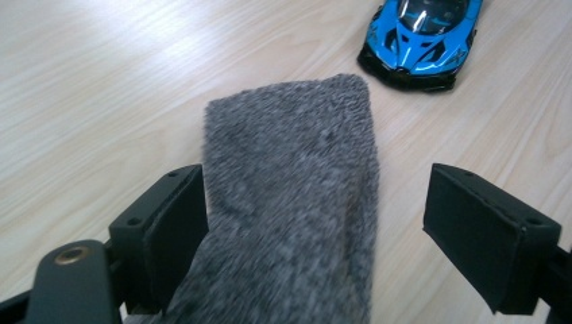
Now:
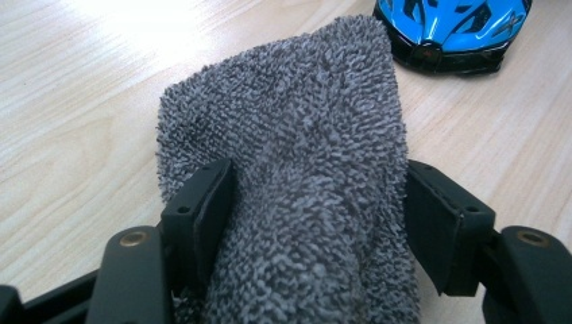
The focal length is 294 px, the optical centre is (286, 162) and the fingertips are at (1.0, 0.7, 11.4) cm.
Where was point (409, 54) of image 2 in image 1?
[388, 76]
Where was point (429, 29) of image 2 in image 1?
[402, 58]
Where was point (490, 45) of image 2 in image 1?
[444, 71]
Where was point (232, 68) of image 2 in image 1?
[265, 93]
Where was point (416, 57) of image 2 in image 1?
[393, 78]
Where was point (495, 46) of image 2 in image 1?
[448, 72]
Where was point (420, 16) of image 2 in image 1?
[396, 49]
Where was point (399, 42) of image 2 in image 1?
[382, 68]
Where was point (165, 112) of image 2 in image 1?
[212, 117]
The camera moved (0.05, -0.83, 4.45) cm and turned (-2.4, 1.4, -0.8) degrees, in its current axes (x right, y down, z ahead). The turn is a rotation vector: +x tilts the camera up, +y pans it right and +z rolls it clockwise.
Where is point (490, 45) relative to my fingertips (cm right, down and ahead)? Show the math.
Same point in image 1: (444, 71)
Lens distortion: small
With the camera's turn undone = (444, 71) rotated by (2.4, -1.4, 0.8) degrees = (438, 61)
Shift in x = 438 - 490 = -52 px
Pixels from centre = 438 - 286 = 152 px
Depth = (focal length * move right - pixels from centre * move ahead) / shift = (294 * 0.05 - 152 * 4.45) / (-52) = (14.7 - 676.4) / (-52) = -661.7 / (-52) = 12.7 cm
Right of the camera = (x - centre x) * depth / focal length = (490 - 286) * 12.7 / 294 = 8.8 cm
Down from the camera = (y - centre y) * depth / focal length = (45 - 162) * 12.7 / 294 = -5.1 cm
From the fingertips = (right, down, depth) - fingertips = (8.8, -5.1, 12.7) - (1.0, 0.7, 11.4) = (7.8, -5.8, 1.3) cm
Between the fingers? no
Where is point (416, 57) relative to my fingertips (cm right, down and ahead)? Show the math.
Same point in image 1: (393, 78)
Lens distortion: small
With the camera's turn undone = (393, 78) rotated by (2.4, -1.4, 0.8) degrees = (387, 67)
Shift in x = 387 - 416 = -29 px
Pixels from centre = 387 - 286 = 101 px
Depth = (focal length * move right - pixels from centre * move ahead) / shift = (294 * 0.05 - 101 * 4.45) / (-29) = (14.7 - 449.45) / (-29) = -434.75 / (-29) = 15.0 cm
Right of the camera = (x - centre x) * depth / focal length = (416 - 286) * 15.0 / 294 = 6.6 cm
Down from the camera = (y - centre y) * depth / focal length = (57 - 162) * 15.0 / 294 = -5.4 cm
From the fingertips = (right, down, depth) - fingertips = (6.6, -5.4, 15.0) - (1.0, 0.7, 11.4) = (5.6, -6.1, 3.6) cm
Between the fingers? no
